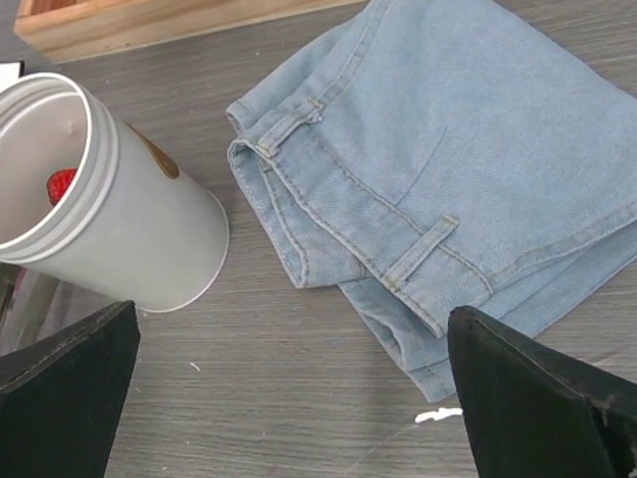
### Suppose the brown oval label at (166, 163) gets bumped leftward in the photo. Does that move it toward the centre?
no

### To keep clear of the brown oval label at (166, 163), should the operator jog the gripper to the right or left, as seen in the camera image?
right

